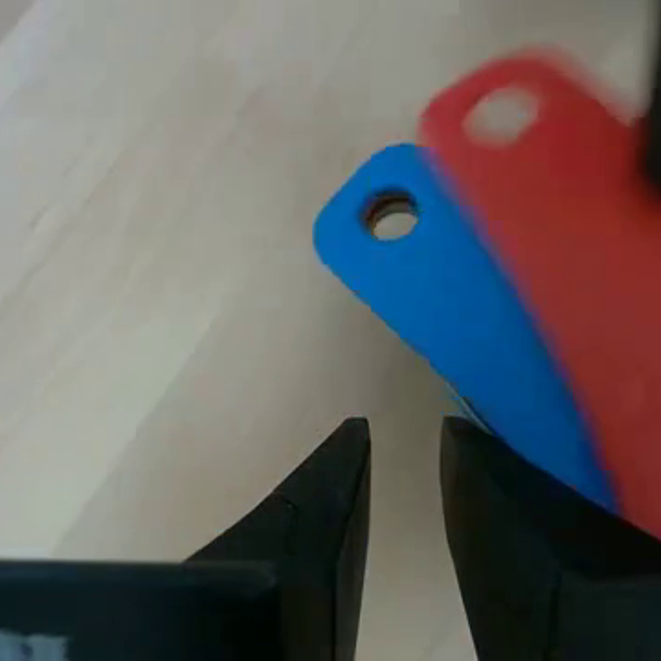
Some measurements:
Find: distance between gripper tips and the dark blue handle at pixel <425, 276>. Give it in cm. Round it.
3 centimetres
